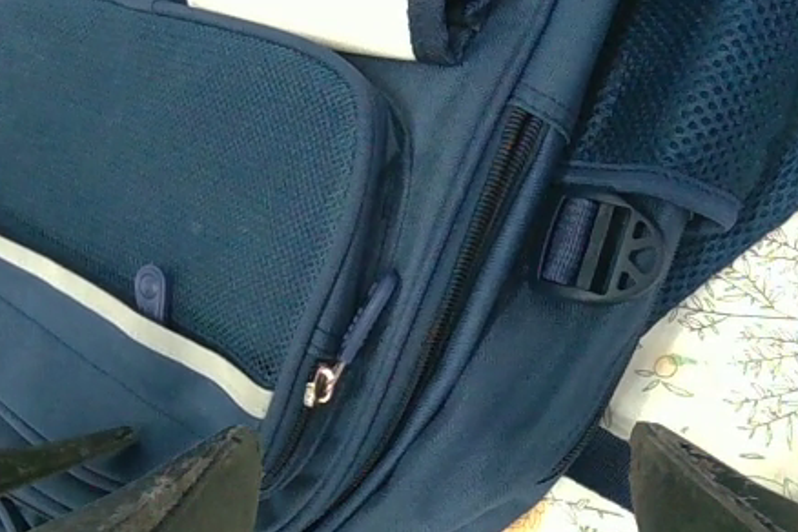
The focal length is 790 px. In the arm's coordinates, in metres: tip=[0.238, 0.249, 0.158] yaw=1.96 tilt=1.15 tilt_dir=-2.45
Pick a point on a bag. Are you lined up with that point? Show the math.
Bag: at (356, 148)
Where the gripper would land if lowered straight down: (694, 463)
Gap right in the image ≈ -0.050 m
Gap up in the image ≈ 0.084 m
Image right, in the arm's axes = (cos(yaw), sin(yaw)) = (cos(1.96), sin(1.96)) = (-0.379, 0.925)
Image up, in the arm's axes = (-sin(yaw), cos(yaw)) = (-0.925, -0.379)
Move = gap right × image right + gap up × image up = -0.050 × (-0.379, 0.925) + 0.084 × (-0.925, -0.379) = (-0.059, -0.078) m
Target = tip + move = (0.238, 0.249) + (-0.059, -0.078) = (0.179, 0.171) m
Length of the move = √((-0.059)² + (-0.078)²) = 0.098 m
Lined up (within 0.02 m)? 0.098 ≥ 0.02, so no
